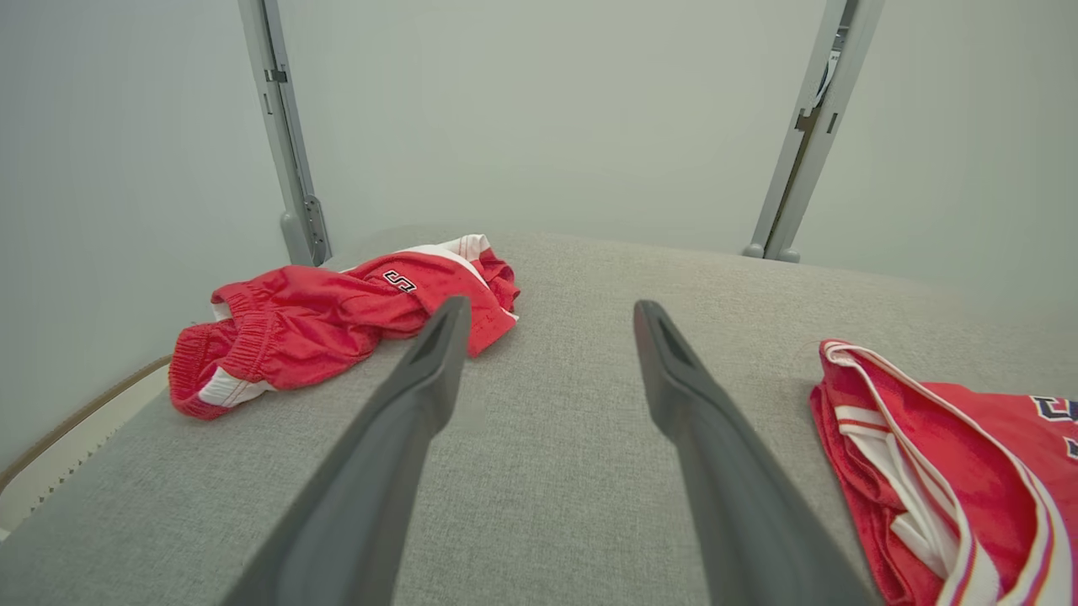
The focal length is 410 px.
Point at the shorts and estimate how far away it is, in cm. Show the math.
Pixel: (337, 316)
Opposite edges: (172, 361), (513, 279)
Size in the image = sqrt((513 - 172)**2 + (361 - 279)**2) = 351 px
True size ~ 24.2 cm
Distance from the camera = focal length * true size / size in the image = 410 * 24.2 / 351 = 28.3 cm
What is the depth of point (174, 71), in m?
0.549
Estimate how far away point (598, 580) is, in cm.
18.6
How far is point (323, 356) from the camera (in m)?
0.272
